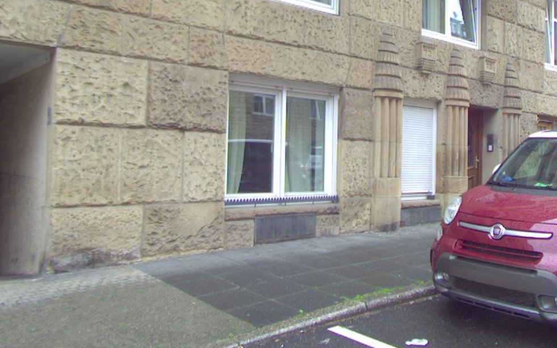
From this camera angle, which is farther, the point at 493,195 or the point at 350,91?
the point at 350,91

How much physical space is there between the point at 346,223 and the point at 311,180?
93 cm

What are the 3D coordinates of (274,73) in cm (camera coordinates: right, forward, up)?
(-5, 762, 131)

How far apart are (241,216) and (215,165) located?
29.4 inches

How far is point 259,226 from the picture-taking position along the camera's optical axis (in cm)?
777

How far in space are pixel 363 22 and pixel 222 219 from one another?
3.73 metres

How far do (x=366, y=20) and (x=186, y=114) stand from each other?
136 inches

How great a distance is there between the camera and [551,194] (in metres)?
4.49

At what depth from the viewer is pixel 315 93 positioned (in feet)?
27.4

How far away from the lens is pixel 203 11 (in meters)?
6.99

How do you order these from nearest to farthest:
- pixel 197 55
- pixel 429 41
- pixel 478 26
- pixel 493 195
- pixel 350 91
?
pixel 493 195
pixel 197 55
pixel 350 91
pixel 429 41
pixel 478 26

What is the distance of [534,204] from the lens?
14.3ft

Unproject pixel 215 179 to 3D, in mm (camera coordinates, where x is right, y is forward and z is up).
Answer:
(-775, 7165, -58)

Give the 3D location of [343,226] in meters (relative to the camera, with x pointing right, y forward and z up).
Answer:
(0.99, 8.50, -0.76)

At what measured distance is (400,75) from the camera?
8977 millimetres

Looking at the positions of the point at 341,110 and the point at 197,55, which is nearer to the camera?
the point at 197,55

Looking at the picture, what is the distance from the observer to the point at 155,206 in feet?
22.0

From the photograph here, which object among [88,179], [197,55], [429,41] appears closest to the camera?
[88,179]

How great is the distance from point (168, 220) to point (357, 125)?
327 centimetres

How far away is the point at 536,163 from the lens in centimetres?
627

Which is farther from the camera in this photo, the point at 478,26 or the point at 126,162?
the point at 478,26

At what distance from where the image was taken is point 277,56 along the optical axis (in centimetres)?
763

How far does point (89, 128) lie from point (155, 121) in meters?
0.75
